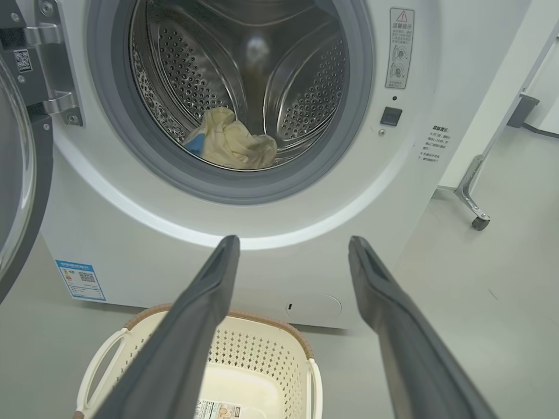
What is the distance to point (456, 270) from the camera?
0.852 meters

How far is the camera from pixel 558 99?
2661mm

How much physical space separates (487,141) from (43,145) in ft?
4.325

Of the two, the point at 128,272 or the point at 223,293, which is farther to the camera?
the point at 128,272

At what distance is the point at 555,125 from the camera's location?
281.3 centimetres

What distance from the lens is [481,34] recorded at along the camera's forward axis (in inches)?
10.72

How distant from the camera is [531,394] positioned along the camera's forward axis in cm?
55.9

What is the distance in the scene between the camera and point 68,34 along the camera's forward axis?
307mm

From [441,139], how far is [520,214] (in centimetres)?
126.7

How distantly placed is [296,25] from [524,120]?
12.428 ft

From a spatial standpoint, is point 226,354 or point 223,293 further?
point 226,354

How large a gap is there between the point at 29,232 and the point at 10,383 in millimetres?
345

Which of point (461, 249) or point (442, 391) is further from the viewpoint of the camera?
point (461, 249)

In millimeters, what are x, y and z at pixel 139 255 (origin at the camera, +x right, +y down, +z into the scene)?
(-233, 78, 490)

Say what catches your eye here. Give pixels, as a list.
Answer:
- drum (300, 99)

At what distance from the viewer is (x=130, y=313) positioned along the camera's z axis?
604 mm

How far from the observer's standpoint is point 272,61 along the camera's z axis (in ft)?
1.922

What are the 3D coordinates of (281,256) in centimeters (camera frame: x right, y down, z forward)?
(0.5, 7.9, 47.6)
